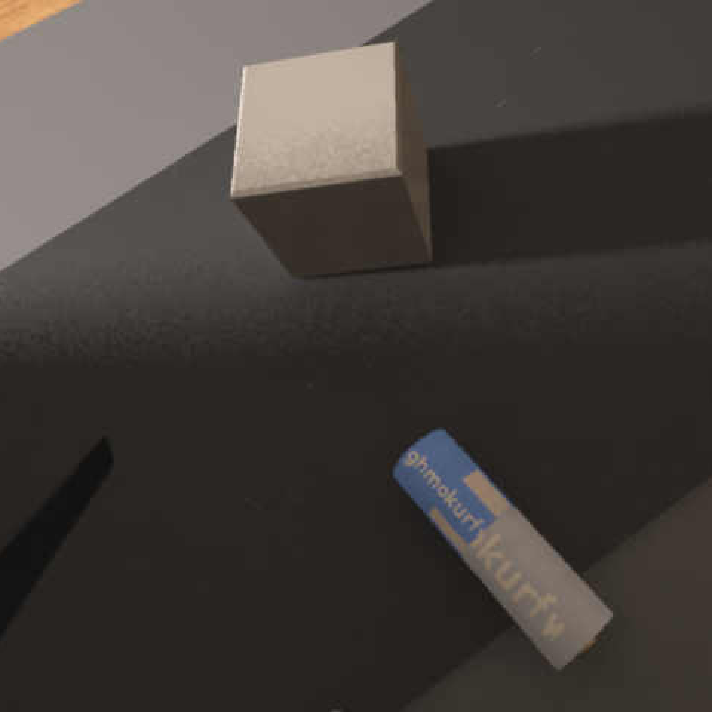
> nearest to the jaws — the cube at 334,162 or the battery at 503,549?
battery
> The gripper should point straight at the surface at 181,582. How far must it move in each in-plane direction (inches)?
left: 3.2, then down: 3.7
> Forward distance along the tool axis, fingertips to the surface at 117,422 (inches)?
3.8
